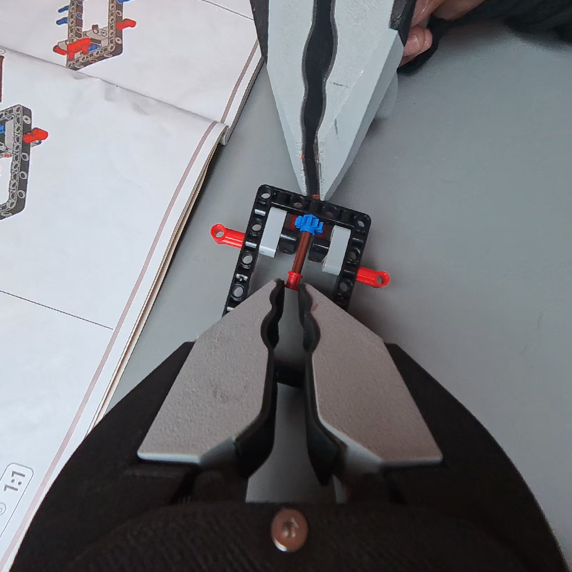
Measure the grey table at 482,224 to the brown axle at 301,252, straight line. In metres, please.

about 0.121 m

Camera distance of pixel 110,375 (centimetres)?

about 14.0 cm

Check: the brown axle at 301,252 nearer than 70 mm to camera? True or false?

false

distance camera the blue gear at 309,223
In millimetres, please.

about 145 mm

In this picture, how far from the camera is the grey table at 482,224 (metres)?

about 0.189 m

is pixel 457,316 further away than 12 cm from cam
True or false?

true

